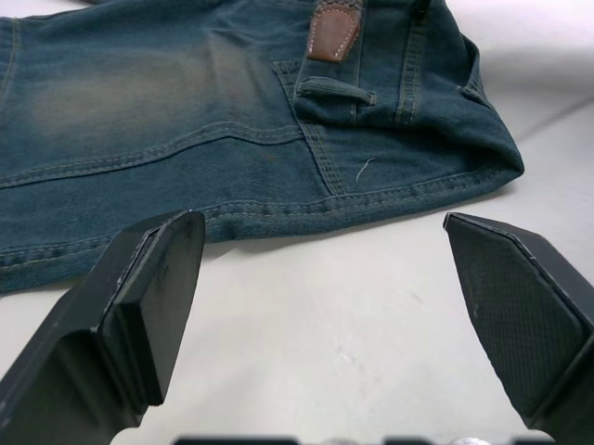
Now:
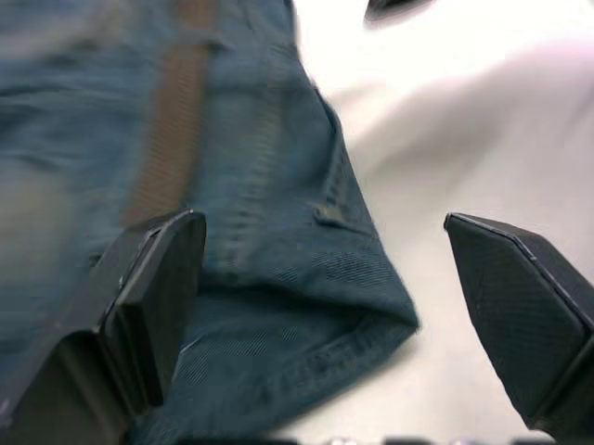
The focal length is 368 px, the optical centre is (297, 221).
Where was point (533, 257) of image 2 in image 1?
on the gripper
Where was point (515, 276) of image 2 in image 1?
on the gripper
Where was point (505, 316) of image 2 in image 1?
on the gripper
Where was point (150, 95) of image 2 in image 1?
out of view
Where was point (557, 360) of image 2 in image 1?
on the gripper
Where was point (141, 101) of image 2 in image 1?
out of view
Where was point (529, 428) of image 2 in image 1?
on the gripper
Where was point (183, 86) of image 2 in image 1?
out of view
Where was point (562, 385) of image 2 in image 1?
on the gripper
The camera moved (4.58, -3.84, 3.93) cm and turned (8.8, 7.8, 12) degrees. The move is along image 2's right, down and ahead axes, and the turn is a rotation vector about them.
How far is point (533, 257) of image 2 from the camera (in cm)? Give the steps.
Match in image 1: it moves with the camera, so can't triangulate
Depth by eye ≈ 6.9 cm
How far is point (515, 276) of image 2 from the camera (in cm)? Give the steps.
Match in image 1: it moves with the camera, so can't triangulate
Depth by eye ≈ 7.2 cm
